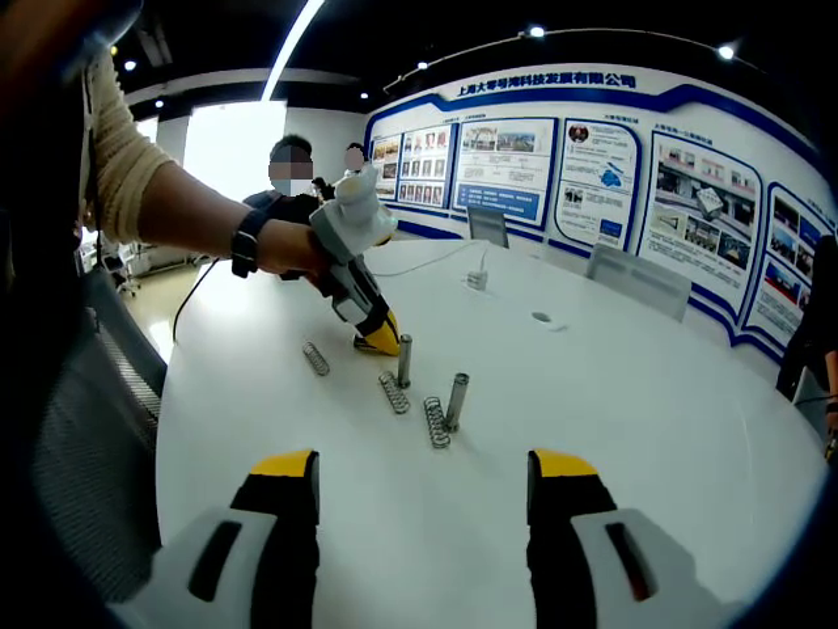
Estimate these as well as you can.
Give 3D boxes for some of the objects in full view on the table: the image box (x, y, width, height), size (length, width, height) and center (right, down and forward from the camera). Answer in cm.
metal cylindrical pin: [445, 372, 25, 60]; [1.1, 0.6, 5.7]; [3.0, 7.6, 21.8] cm

